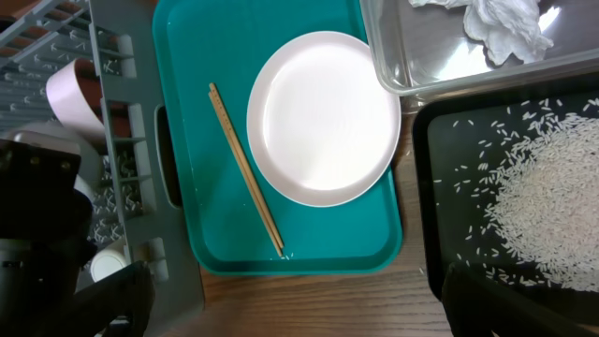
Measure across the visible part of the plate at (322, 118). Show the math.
Physical size ≈ 18.9 cm
Edge pixels: (278, 50), (365, 192)
Size in pixels = √((365 − 278)² + (192 − 50)²) = 167 px
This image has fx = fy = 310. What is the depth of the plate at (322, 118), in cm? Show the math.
Depth = focal length × physical size / size in pixels = 310 × 18.9 / 167 = 35.1 cm
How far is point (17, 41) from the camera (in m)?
0.504
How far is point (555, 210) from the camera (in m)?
0.254
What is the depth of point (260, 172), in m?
0.396
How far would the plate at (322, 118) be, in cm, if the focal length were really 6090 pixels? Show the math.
Depth = focal length × physical size / size in pixels = 6090 × 18.9 / 167 = 689.2 cm
